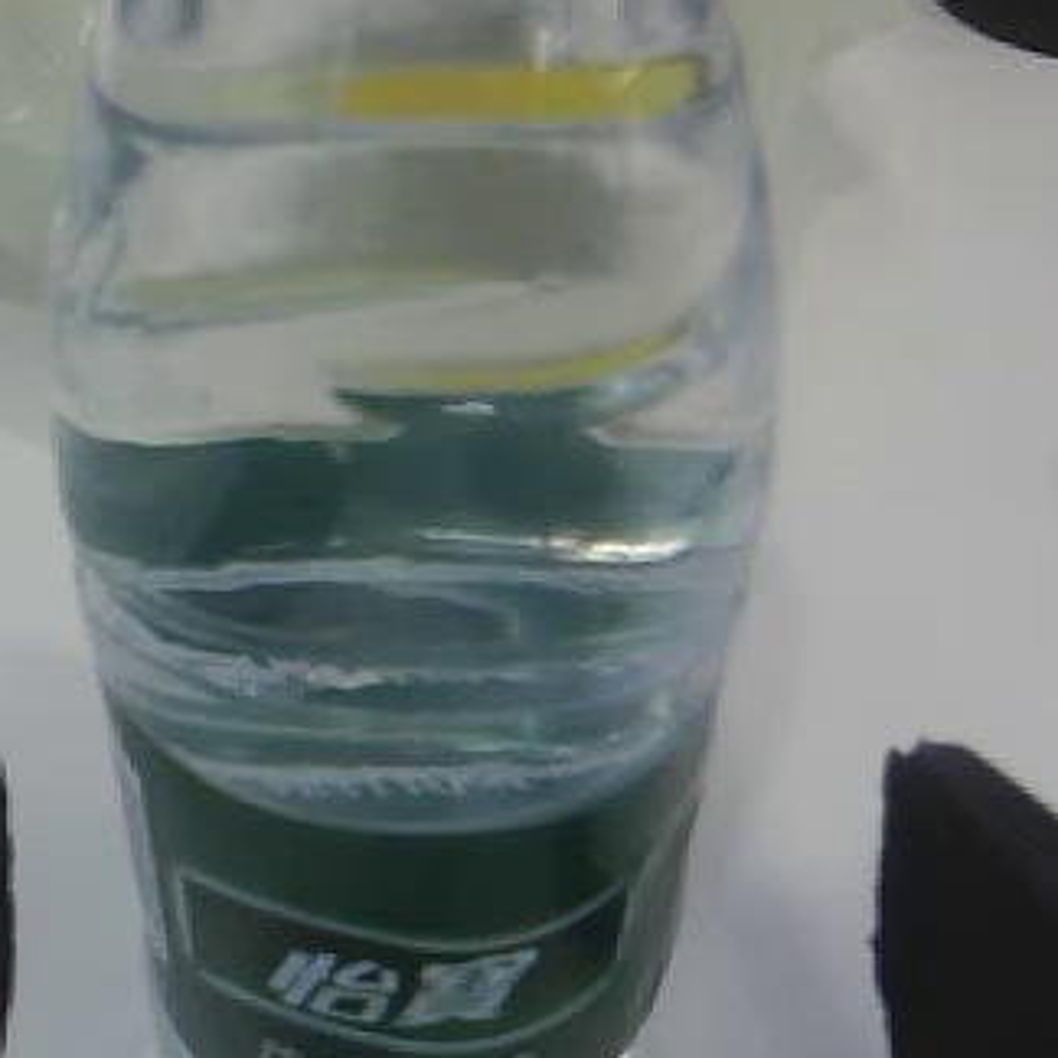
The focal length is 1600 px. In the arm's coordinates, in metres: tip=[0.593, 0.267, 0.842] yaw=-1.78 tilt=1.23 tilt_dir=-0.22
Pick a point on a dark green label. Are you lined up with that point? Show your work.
Dark green label: at (403, 994)
Where the gripper would land if lowered straight down: (433, 1007)
Gap right in the image ≈ -0.002 m
Gap up in the image ≈ 0.005 m
Image right, in the arm's axes = (cos(yaw), sin(yaw)) = (cos(-1.78), sin(-1.78)) = (-0.208, -0.978)
Image up, in the arm's axes = (-sin(yaw), cos(yaw)) = (0.978, -0.208)
Move = gap right × image right + gap up × image up = -0.002 × (-0.208, -0.978) + 0.005 × (0.978, -0.208) = (0.005, 0.001) m
Target = tip + move = (0.593, 0.267) + (0.005, 0.001) = (0.598, 0.268) m
Length of the move = √(0.005² + 0.001²) = 0.005 m
Lined up (within 0.02 m)? 0.005 < 0.02, so yes
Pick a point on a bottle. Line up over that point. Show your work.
Bottle: at (409, 269)
Where the gripper would land if lowered straight down: (433, 1007)
Gap right in the image ≈ -0.002 m
Gap up in the image ≈ 0.169 m
Image right, in the arm's axes = (cos(yaw), sin(yaw)) = (cos(-1.78), sin(-1.78)) = (-0.208, -0.978)
Image up, in the arm's axes = (-sin(yaw), cos(yaw)) = (0.978, -0.208)
Move = gap right × image right + gap up × image up = -0.002 × (-0.208, -0.978) + 0.169 × (0.978, -0.208) = (0.166, -0.033) m
Target = tip + move = (0.593, 0.267) + (0.166, -0.033) = (0.759, 0.234) m
Length of the move = √(0.166² + (-0.033)²) = 0.169 m
Lined up already (within 0.02 m)? 0.169 ≥ 0.02, so no
